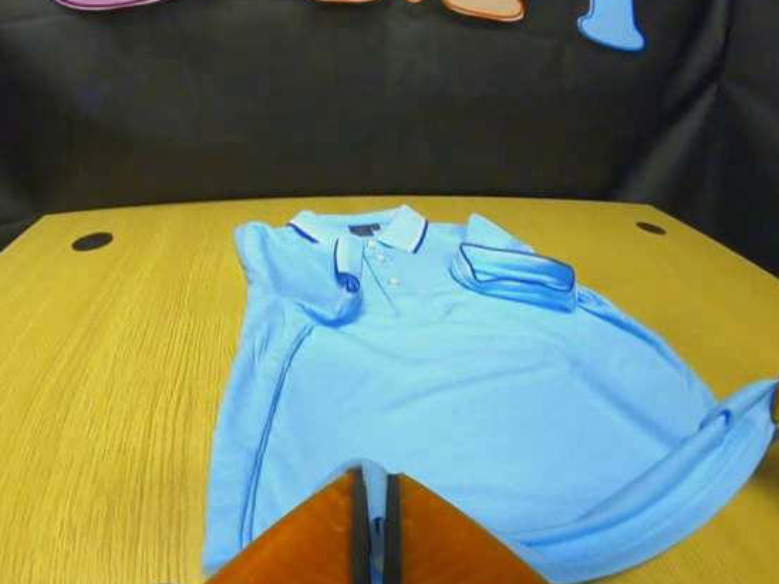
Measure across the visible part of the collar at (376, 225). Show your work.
Physical span ~ 15.2 cm
Edges: (295, 217), (425, 230)
Span in the image = sqrt((425 - 295)**2 + (230 - 217)**2) = 131 px
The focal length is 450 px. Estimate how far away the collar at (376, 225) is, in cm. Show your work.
Depth = focal length * physical span / span in the image = 450 * 15.2 / 131 = 52.2 cm
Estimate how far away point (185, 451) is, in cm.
22.1
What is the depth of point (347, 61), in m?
0.533
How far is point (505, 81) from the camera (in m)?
0.596
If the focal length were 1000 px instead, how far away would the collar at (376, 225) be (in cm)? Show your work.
Depth = focal length * physical span / span in the image = 1000 * 15.2 / 131 = 116.0 cm
